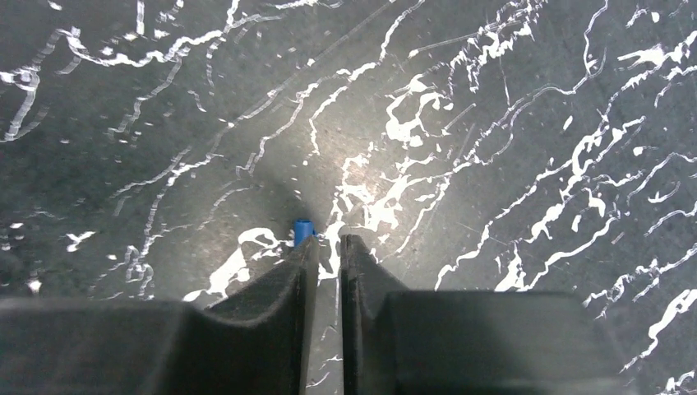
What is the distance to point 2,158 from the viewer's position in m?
0.188

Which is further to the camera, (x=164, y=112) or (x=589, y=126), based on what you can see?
(x=589, y=126)

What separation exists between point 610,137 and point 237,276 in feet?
0.864

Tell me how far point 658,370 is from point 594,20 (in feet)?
0.851

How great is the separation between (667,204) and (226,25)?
0.320 meters

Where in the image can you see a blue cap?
(303, 230)

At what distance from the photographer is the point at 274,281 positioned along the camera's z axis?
0.093m

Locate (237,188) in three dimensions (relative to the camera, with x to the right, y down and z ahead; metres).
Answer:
(-0.065, -0.008, 0.208)

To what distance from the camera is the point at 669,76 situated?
24.5 centimetres

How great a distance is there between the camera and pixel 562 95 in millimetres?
234

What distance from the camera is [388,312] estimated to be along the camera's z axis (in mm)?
35

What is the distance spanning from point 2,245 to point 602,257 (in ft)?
1.225

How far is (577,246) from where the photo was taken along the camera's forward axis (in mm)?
246

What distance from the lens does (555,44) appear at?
23.0 cm

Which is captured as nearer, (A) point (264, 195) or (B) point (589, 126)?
(A) point (264, 195)

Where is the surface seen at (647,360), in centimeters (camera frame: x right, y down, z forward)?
(22.3, 11.9, 26.4)

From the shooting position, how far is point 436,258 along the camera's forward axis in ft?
0.757
